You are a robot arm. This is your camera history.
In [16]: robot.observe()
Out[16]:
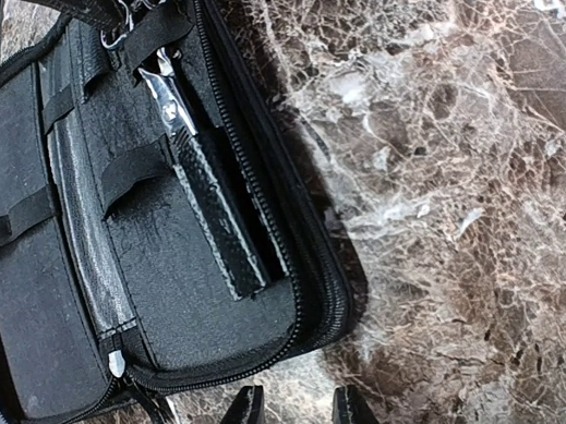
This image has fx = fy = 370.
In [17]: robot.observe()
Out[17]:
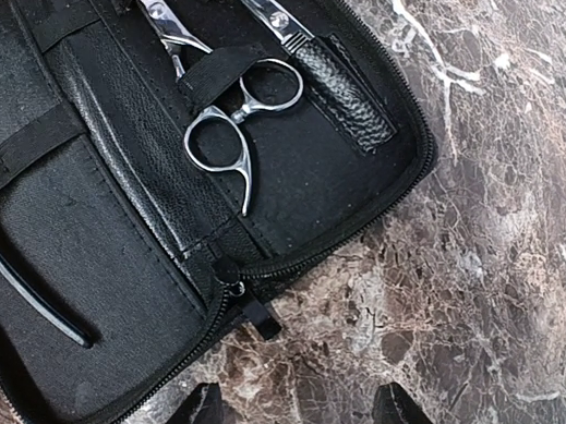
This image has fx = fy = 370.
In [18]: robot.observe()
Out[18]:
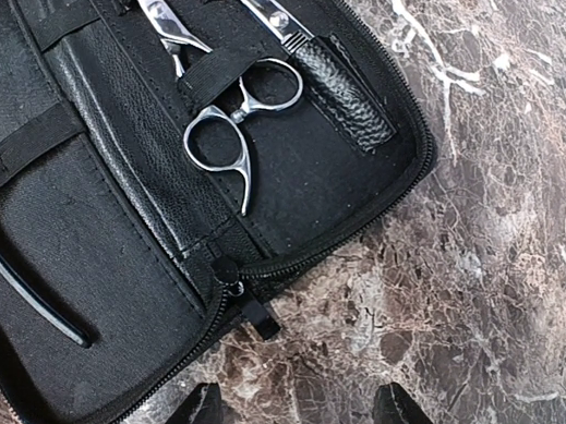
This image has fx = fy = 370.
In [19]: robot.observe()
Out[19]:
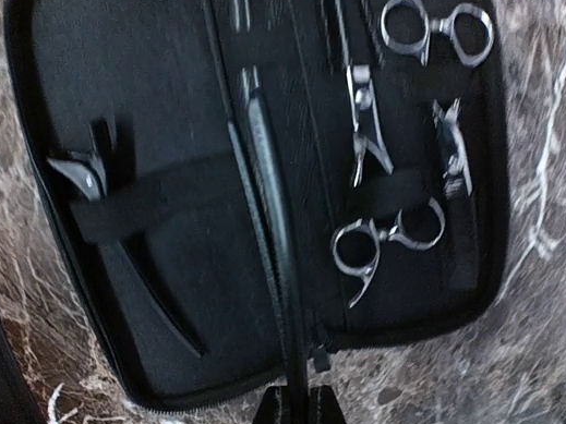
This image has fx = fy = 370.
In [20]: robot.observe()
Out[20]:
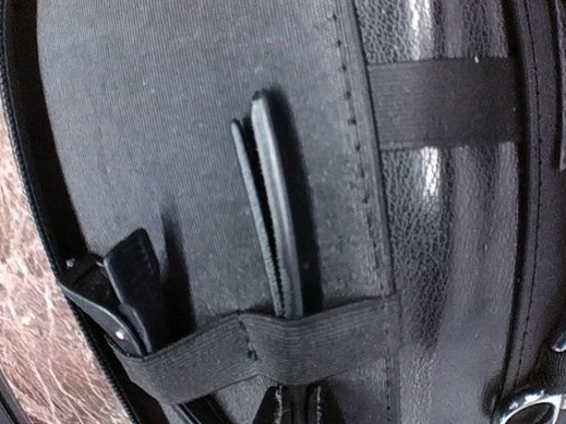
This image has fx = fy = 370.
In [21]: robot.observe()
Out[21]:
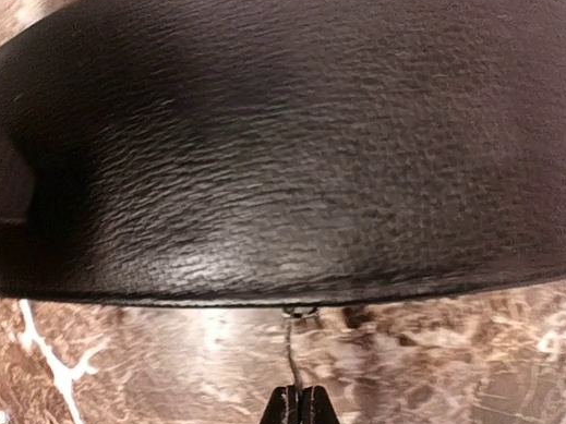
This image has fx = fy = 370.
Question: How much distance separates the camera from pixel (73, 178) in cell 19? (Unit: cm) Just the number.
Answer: 12.9

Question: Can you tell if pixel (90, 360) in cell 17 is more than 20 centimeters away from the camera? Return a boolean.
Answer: false

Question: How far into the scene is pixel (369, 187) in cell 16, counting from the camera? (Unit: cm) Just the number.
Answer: 10.6

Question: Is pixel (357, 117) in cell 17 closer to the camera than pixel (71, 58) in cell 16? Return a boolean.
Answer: true

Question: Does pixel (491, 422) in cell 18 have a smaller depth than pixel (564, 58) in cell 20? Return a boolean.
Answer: false

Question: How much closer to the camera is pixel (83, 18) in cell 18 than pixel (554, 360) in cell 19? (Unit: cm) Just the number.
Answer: 8.9

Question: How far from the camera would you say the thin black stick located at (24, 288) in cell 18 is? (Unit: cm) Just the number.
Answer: 11.2

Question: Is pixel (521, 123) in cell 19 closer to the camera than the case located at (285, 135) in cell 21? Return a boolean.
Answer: false

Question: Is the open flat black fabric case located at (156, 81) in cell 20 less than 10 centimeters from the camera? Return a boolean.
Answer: true

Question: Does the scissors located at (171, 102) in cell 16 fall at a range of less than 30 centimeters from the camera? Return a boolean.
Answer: true

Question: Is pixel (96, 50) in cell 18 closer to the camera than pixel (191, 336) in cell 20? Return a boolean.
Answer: false

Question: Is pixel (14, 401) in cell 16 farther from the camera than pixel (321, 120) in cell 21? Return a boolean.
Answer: true

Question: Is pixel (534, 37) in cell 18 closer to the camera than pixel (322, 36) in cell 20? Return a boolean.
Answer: false

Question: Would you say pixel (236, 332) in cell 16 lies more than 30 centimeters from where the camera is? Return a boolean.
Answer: false

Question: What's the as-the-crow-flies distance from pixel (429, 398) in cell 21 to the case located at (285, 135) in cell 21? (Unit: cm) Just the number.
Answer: 9.6

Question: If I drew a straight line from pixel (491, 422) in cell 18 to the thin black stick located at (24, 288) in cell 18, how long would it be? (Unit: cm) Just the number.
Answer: 23.0

